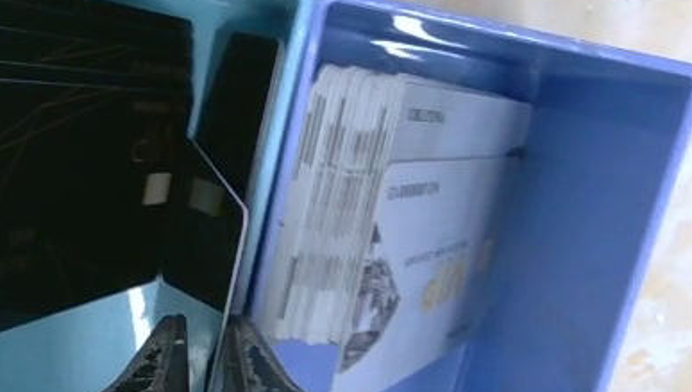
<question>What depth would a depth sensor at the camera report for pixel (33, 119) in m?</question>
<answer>0.137</answer>
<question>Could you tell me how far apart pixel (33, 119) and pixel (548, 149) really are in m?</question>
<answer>0.124</answer>
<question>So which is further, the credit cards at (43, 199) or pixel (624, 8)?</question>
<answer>pixel (624, 8)</answer>
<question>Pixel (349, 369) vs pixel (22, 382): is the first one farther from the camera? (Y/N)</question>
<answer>N</answer>
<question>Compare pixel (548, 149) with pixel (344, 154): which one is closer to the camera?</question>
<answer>pixel (344, 154)</answer>
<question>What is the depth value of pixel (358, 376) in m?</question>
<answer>0.162</answer>
